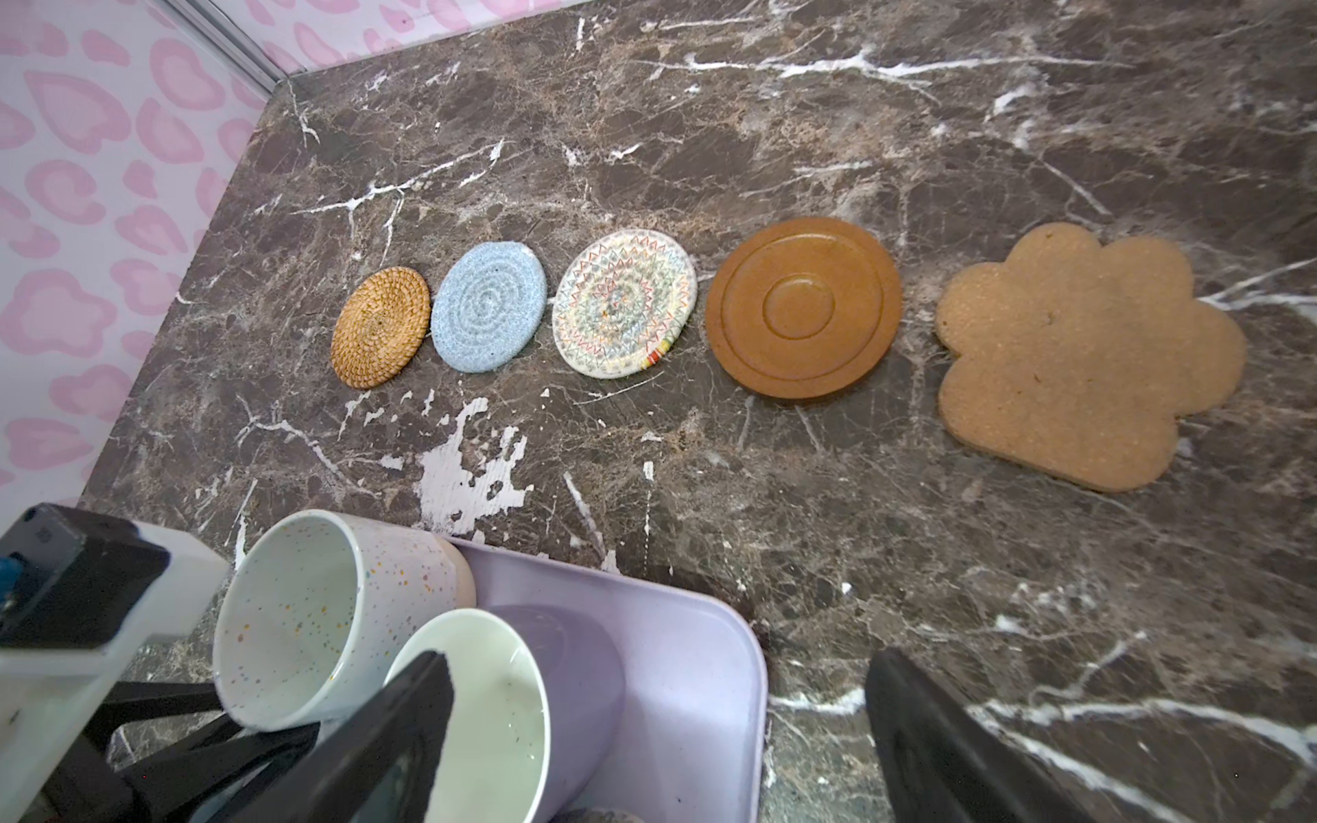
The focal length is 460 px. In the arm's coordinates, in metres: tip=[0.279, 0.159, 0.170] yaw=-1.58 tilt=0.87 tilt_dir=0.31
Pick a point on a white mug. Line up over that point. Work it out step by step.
White mug: at (340, 581)
Where the gripper would land: (759, 621)
Offset right in the image ≈ -0.222 m
Offset up in the image ≈ 0.019 m
Image right, in the arm's axes = (cos(yaw), sin(yaw)) = (cos(-1.58), sin(-1.58)) = (-0.009, -1.000)
Image up, in the arm's axes = (-sin(yaw), cos(yaw)) = (1.000, -0.009)
Move = offset right * image right + offset up * image up = -0.222 * (-0.009, -1.000) + 0.019 * (1.000, -0.009) = (0.021, 0.222) m
Goal = tip + move = (0.279, 0.159) + (0.021, 0.222) = (0.300, 0.381) m
Distance to move = sqrt(0.021^2 + 0.222^2) = 0.223 m
Lined up before the move (within 0.02 m)? 0.223 >= 0.02, so no
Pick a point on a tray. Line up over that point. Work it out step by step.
Tray: at (683, 761)
Where the gripper would land: (759, 621)
Offset right in the image ≈ -0.041 m
Offset up in the image ≈ -0.060 m
Image right, in the arm's axes = (cos(yaw), sin(yaw)) = (cos(-1.58), sin(-1.58)) = (-0.009, -1.000)
Image up, in the arm's axes = (-sin(yaw), cos(yaw)) = (1.000, -0.009)
Move = offset right * image right + offset up * image up = -0.041 * (-0.009, -1.000) + (-0.060) * (1.000, -0.009) = (-0.060, 0.042) m
Goal = tip + move = (0.279, 0.159) + (-0.060, 0.042) = (0.219, 0.201) m
Distance to move = sqrt((-0.060)^2 + 0.042^2) = 0.073 m
Lined up before the move (within 0.02 m)? 0.073 >= 0.02, so no
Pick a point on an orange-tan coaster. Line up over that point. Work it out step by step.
Orange-tan coaster: at (1090, 347)
Where the gripper would land: (759, 621)
Offset right in the image ≈ 0.165 m
Offset up in the image ≈ 0.114 m
Image right, in the arm's axes = (cos(yaw), sin(yaw)) = (cos(-1.58), sin(-1.58)) = (-0.009, -1.000)
Image up, in the arm's axes = (-sin(yaw), cos(yaw)) = (1.000, -0.009)
Move = offset right * image right + offset up * image up = 0.165 * (-0.009, -1.000) + 0.114 * (1.000, -0.009) = (0.113, -0.166) m
Goal = tip + move = (0.279, 0.159) + (0.113, -0.166) = (0.392, -0.007) m
Distance to move = sqrt(0.113^2 + (-0.166)^2) = 0.201 m
Lined up before the move (within 0.02 m)? 0.201 >= 0.02, so no
